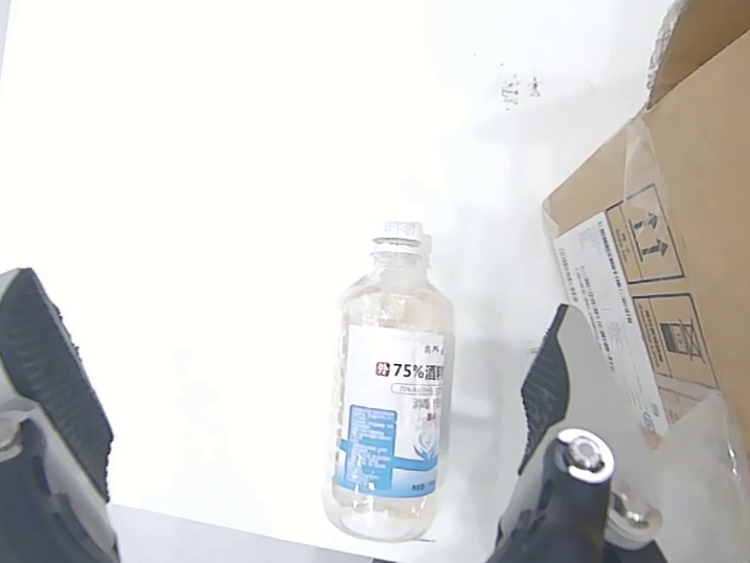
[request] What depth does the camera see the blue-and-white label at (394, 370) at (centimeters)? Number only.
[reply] 26.9
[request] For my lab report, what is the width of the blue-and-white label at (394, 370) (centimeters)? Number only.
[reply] 5.5
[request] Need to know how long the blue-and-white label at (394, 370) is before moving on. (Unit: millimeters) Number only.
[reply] 88
